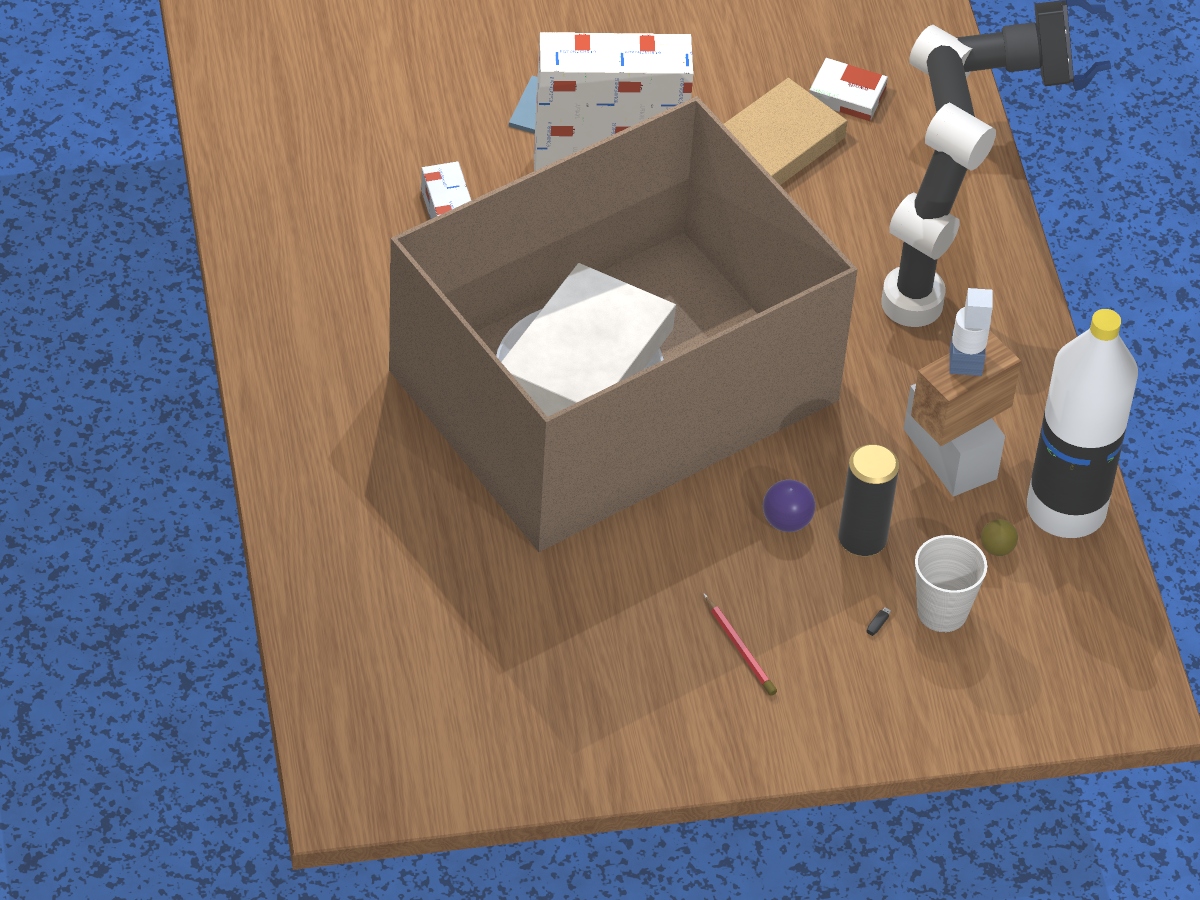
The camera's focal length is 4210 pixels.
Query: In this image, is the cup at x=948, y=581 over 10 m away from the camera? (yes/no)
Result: No
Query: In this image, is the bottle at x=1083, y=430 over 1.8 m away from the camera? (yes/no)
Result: Yes
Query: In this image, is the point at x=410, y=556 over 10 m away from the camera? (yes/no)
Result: No
